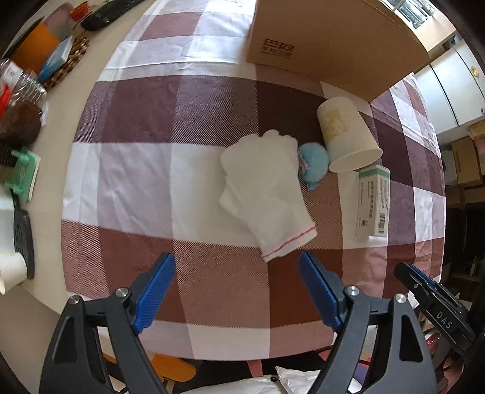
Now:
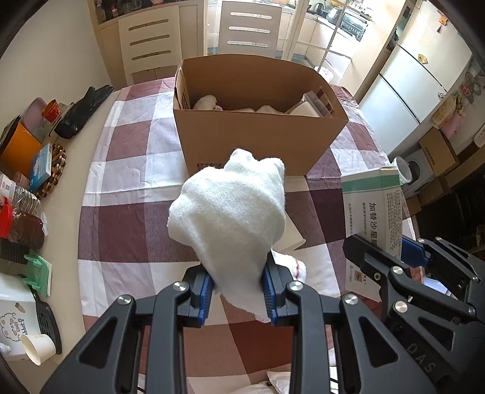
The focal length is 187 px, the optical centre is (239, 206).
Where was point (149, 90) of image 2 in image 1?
out of view
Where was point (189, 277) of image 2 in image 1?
on the gripper
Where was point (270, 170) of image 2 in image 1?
moved
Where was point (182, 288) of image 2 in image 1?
on the gripper
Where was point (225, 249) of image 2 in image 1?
moved
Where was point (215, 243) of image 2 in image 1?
moved
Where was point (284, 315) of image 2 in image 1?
on the gripper
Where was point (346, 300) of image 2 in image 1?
on the gripper
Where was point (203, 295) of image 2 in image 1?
on the gripper
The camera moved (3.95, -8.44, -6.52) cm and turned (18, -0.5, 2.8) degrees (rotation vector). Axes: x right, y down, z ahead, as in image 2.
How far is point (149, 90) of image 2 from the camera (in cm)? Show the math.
Same point in image 1: out of view, so can't triangulate
Estimated depth ≈ 41.6 cm
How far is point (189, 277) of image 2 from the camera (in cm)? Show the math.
Same point in image 1: it moves with the camera, so can't triangulate
Estimated depth ≈ 8.9 cm
